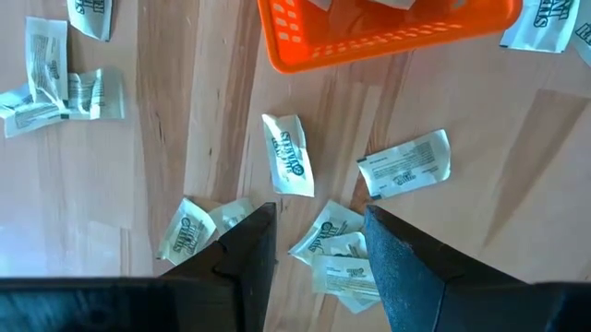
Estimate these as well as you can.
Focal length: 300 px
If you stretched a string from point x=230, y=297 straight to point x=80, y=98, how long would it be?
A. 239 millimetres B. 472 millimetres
A
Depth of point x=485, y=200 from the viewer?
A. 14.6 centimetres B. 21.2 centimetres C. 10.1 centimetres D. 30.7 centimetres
B
